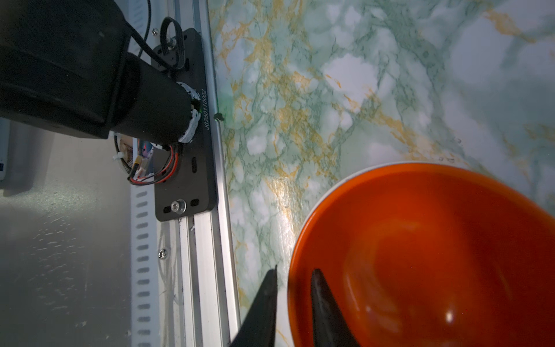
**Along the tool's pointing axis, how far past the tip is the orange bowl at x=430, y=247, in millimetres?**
around 17 millimetres

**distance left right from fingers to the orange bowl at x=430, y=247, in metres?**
right 0.08 metres

